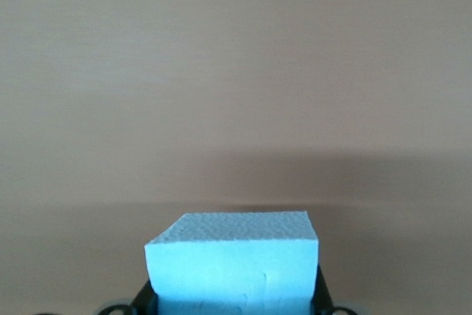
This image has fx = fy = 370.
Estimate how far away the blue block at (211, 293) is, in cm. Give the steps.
Physical size ≈ 5.4 cm
Edge pixels: (157, 293), (312, 293)
Size in pixels = 312 - 157 = 155 px
Depth = focal length * physical size / size in pixels = 370 * 5.4 / 155 = 12.9 cm
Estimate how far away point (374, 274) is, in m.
0.250
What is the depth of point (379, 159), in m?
0.243
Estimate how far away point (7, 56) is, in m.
0.227
